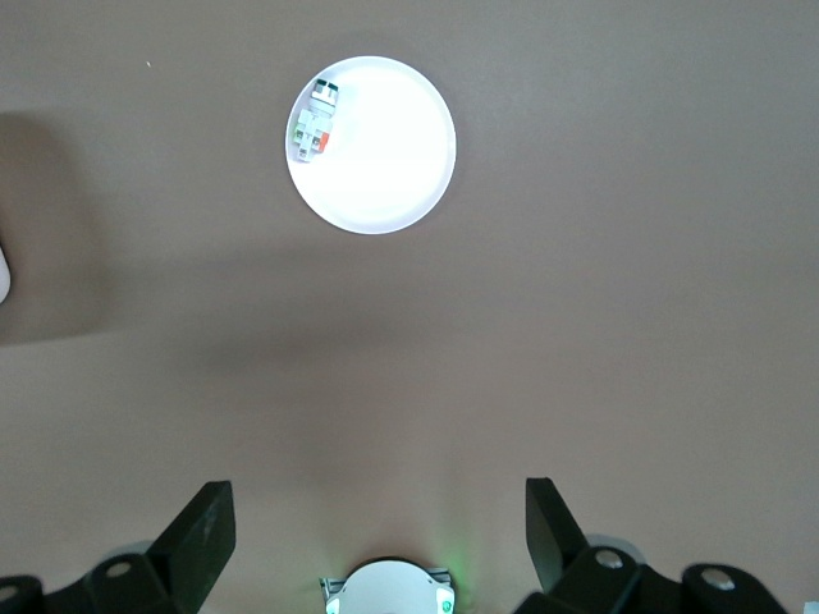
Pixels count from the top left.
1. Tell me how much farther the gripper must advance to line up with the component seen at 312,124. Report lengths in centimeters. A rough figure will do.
37 cm.
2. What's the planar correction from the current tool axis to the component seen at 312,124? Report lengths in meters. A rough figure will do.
You'd move 0.09 m to the left and 0.21 m up.
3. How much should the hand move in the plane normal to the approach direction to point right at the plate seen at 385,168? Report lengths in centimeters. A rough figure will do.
Aligning the claw with the plate seen at 385,168 in gripper coordinates takes 2 cm to the left and 17 cm up.
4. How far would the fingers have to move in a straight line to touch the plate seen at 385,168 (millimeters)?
Looks like 447 mm.
